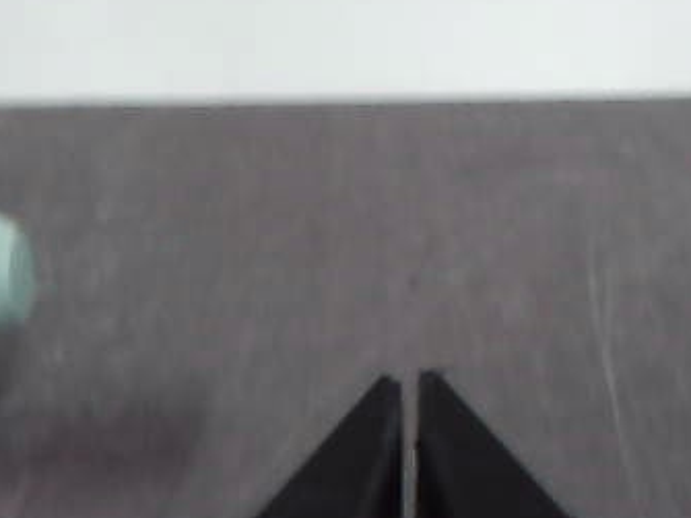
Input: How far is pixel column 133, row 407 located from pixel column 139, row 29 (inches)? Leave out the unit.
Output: 15.5
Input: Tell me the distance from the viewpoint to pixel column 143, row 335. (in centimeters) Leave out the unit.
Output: 44.1
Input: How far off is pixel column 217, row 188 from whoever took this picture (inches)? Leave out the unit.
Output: 23.2
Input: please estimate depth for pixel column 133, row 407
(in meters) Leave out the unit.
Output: 0.394
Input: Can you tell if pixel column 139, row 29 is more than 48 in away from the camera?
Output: No
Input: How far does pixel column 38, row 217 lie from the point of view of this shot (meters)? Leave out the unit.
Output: 0.551
